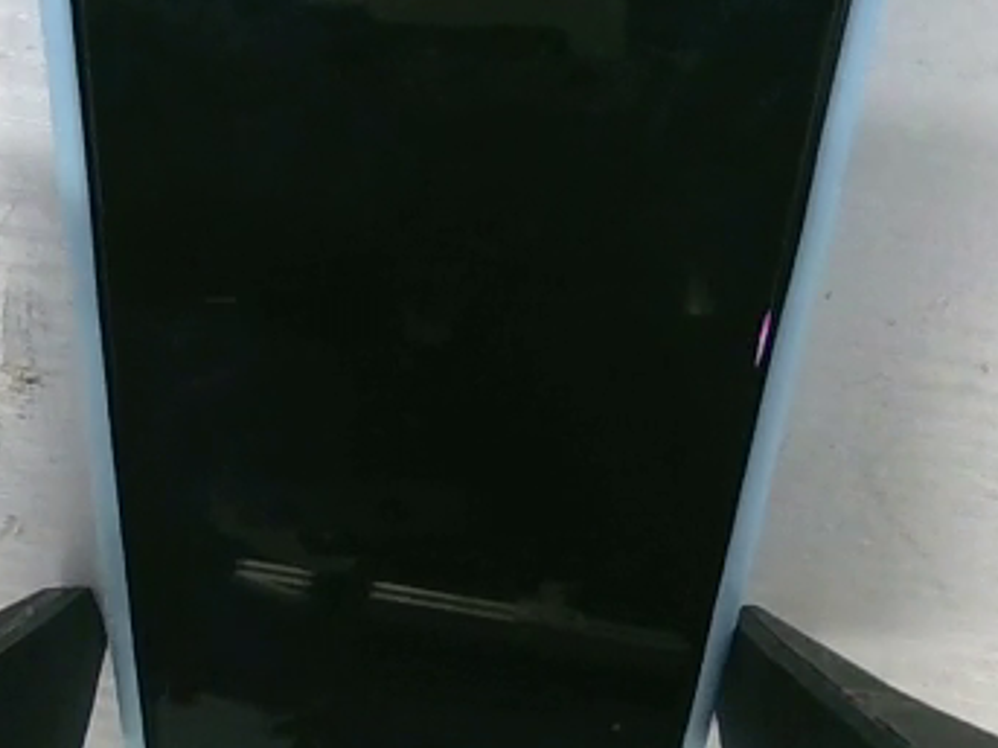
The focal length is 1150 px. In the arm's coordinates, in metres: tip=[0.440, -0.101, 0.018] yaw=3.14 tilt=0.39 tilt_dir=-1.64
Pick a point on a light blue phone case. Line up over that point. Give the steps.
Light blue phone case: pixel (830, 158)
Spot straight below the gripper: (400, 622)
Error right in the picture ~ 0.044 m
Error up in the picture ~ 0.061 m
Picture right, in the arm's axes = (cos(yaw), sin(yaw)) = (cos(3.14), sin(3.14)) = (-1.000, 0.002)
Picture up, in the arm's axes = (-sin(yaw), cos(yaw)) = (-0.002, -1.000)
Move = error right * picture right + error up * picture up = 0.044 * (-1.000, 0.002) + 0.061 * (-0.002, -1.000) = (-0.044, -0.061) m
Target = tip + move = (0.440, -0.101) + (-0.044, -0.061) = (0.396, -0.162) m
Distance to move = sqrt((-0.044)**2 + (-0.061)**2) = 0.075 m
Lined up already (within 0.02 m)? 0.075 >= 0.02, so no
